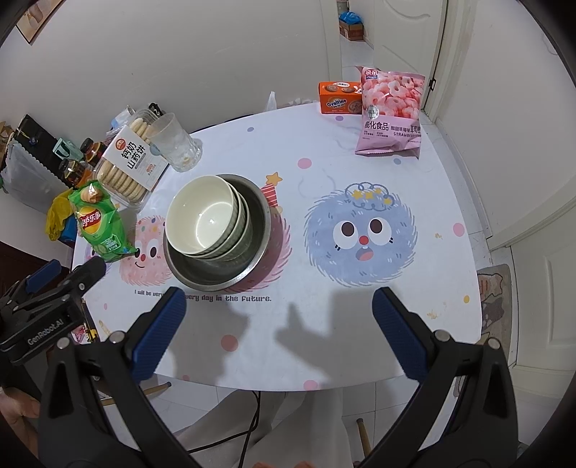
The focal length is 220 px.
[request] does the surface at (377, 237) sit further than 63 cm away from the lens
Answer yes or no.
[reply] No.
[request] which one is more distant the surface at (365, 233) or the surface at (341, 107)
[reply] The surface at (341, 107).
[request] For the log: distance between the stacked bowls at (207, 215) and the surface at (249, 327) in centimetres?
[reply] About 18.3 cm.
